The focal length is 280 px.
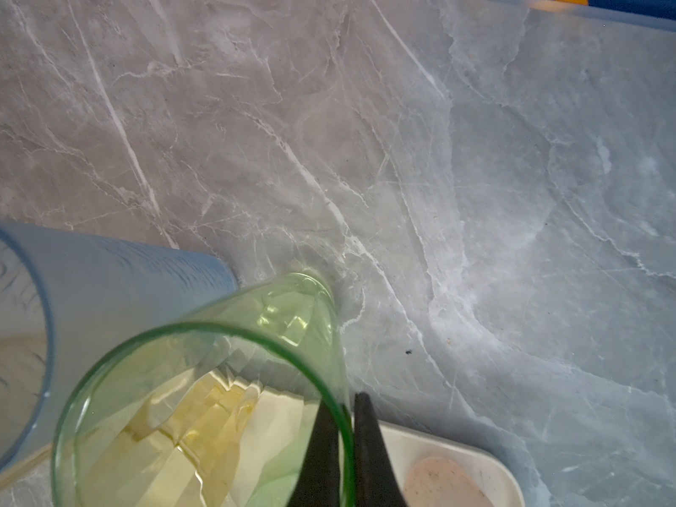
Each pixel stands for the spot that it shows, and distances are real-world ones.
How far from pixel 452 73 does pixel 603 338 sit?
0.216 meters

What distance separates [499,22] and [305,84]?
16.0 cm

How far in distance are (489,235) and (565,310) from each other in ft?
0.242

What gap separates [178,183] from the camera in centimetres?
24.2

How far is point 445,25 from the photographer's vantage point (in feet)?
0.716

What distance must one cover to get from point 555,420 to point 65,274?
0.936 feet

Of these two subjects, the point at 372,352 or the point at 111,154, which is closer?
the point at 372,352

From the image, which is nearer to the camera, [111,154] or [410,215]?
[410,215]

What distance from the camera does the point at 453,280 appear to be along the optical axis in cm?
21.1

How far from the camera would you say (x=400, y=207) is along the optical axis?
0.716 feet

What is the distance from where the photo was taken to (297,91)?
0.232 meters

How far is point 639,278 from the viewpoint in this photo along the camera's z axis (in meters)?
0.194

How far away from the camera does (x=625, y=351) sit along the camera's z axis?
194mm

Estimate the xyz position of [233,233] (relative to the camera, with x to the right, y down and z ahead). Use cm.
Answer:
(-8.4, -1.5, 23.5)

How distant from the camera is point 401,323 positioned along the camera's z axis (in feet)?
0.706

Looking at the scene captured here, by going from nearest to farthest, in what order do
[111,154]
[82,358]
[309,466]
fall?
1. [309,466]
2. [82,358]
3. [111,154]

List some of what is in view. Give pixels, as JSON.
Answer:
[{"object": "green glass", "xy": [202, 417]}]

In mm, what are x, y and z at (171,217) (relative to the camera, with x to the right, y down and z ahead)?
(-136, -28, 242)
